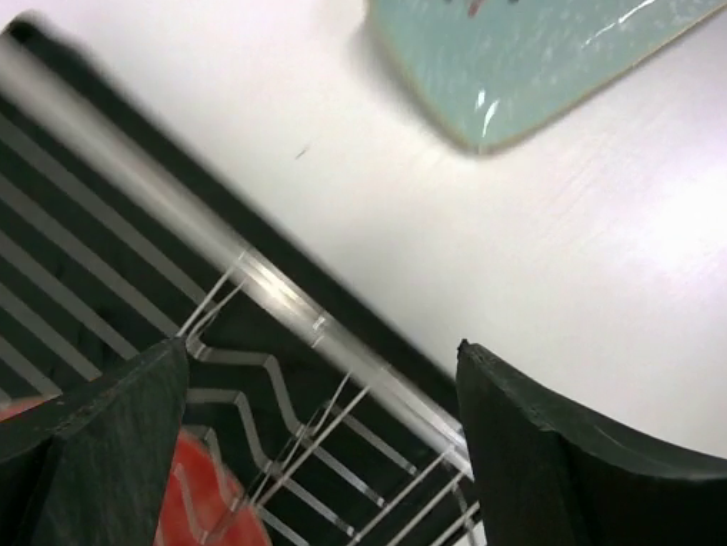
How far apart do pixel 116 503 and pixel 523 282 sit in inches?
12.11

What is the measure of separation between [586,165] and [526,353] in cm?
12.6

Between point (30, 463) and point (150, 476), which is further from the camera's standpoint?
point (150, 476)

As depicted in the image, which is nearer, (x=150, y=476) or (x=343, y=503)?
(x=150, y=476)

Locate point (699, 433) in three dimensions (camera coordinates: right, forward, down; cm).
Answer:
(22.3, 37.2, 10.7)

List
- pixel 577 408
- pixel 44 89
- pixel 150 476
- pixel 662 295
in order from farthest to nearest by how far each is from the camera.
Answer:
pixel 662 295, pixel 44 89, pixel 150 476, pixel 577 408

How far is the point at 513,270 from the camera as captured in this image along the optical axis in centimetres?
36.6

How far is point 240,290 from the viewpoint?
325mm

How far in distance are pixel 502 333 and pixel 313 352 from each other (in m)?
0.130

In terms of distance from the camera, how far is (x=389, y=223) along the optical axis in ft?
1.211

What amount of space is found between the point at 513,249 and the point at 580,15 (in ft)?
0.470

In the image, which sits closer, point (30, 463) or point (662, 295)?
point (30, 463)

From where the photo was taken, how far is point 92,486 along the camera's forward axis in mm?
92

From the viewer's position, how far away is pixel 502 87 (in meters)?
0.348

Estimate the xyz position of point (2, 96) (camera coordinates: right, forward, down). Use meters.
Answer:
(-0.214, 0.325, -0.105)

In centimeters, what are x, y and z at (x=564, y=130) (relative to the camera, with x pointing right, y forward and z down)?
(12.4, 34.9, -8.7)

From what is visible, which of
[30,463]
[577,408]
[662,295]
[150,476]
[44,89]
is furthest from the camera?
[662,295]

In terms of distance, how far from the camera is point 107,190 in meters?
0.326

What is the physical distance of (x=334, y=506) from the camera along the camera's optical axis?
1.146 ft

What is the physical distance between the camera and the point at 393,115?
0.357m

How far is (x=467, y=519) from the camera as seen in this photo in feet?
1.149

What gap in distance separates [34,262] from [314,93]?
205 mm

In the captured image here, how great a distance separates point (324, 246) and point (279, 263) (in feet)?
0.177
